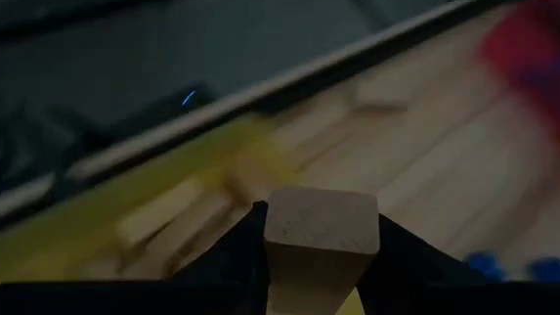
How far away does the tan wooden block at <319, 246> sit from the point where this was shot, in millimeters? roughly 77 millimeters
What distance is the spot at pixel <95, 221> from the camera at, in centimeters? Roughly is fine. roughly 25 centimeters
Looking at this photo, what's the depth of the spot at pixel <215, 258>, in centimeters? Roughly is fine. roughly 7 centimeters
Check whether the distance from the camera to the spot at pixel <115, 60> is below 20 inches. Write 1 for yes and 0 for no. 0
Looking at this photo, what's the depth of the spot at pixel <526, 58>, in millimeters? roughly 450 millimeters
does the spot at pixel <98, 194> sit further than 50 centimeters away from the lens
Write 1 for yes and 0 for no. 0
